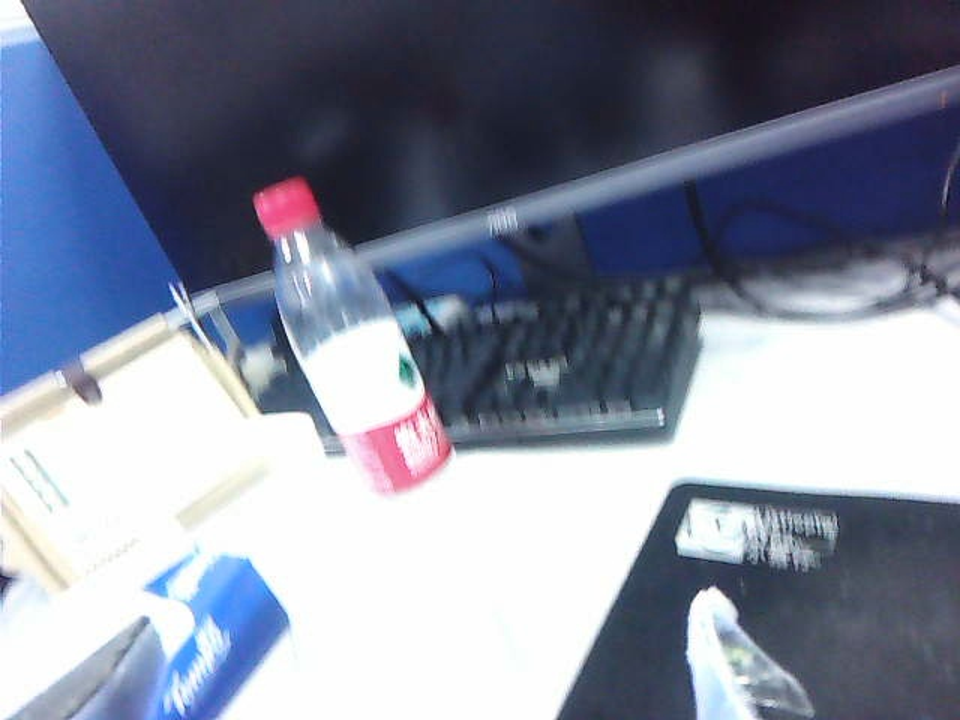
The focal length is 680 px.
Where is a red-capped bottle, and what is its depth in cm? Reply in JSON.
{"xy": [348, 344], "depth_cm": 38.9}
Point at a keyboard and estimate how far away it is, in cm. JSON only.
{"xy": [585, 363], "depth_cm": 47.2}
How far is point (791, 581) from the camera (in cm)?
31.4
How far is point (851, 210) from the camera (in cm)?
56.4
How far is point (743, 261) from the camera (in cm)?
60.9
